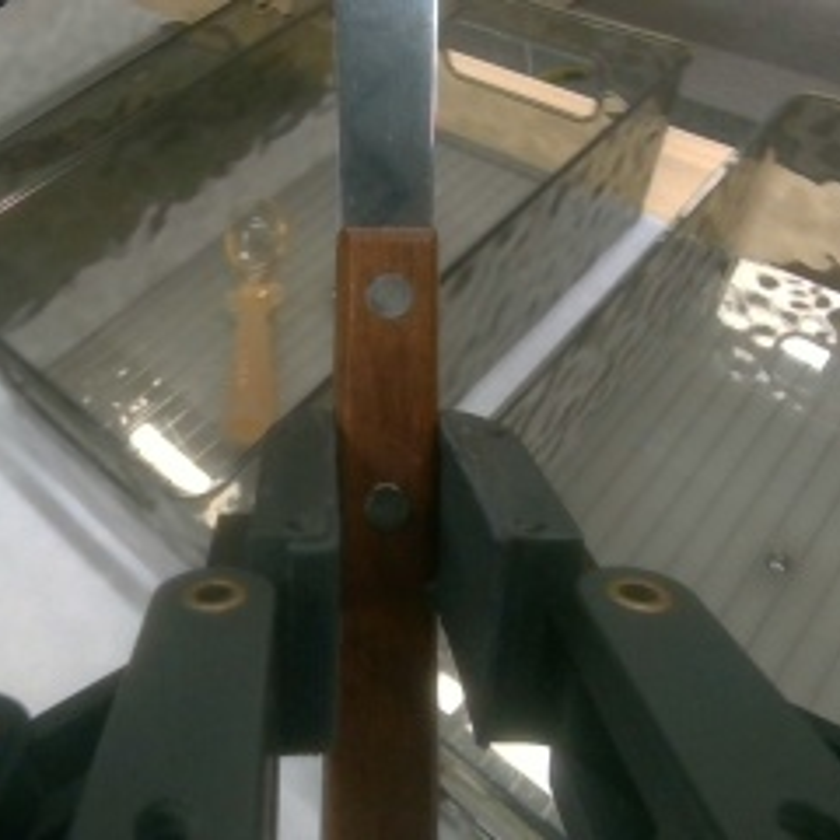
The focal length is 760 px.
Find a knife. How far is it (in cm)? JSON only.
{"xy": [383, 754], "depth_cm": 8.6}
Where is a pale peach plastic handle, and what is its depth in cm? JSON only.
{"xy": [253, 299], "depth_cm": 32.4}
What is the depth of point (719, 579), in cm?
24.3
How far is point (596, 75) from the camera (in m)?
0.320
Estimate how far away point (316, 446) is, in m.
0.087
